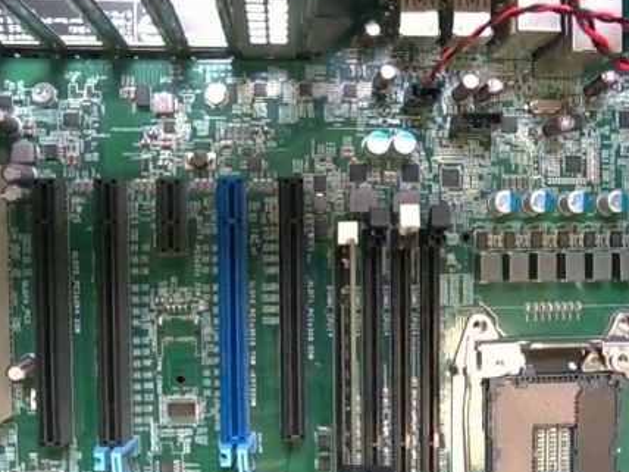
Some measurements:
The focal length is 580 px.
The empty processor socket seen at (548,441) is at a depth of 0.209 m.
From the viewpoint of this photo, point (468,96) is 0.208 m away.
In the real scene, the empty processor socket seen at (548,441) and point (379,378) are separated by 0.069 m, point to point.
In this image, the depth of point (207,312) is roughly 0.205 m.
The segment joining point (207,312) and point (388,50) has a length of 0.114 m.
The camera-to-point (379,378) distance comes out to 0.205 m.
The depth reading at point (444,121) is 0.212 m.
